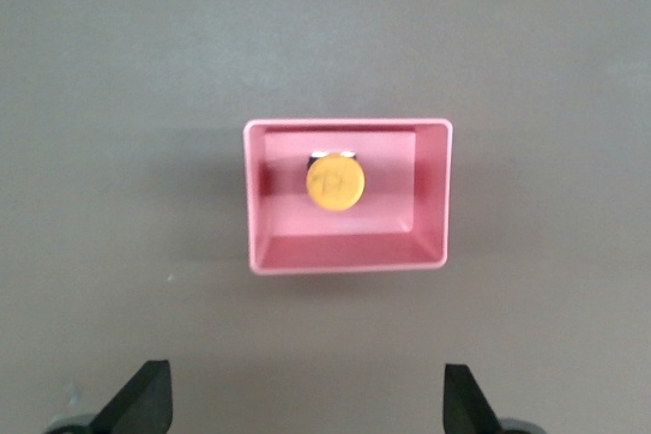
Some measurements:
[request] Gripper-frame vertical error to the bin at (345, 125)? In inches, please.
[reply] Move 4 inches up.
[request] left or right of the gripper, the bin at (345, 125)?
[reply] I'd say right.
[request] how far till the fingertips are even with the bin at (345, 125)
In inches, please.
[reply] The bin at (345, 125) is 7 inches ahead.
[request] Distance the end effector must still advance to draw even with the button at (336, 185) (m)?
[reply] 0.16 metres forward.
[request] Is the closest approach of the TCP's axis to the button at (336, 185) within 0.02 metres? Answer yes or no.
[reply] no
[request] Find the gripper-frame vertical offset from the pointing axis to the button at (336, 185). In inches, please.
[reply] The gripper should go 2 inches up.
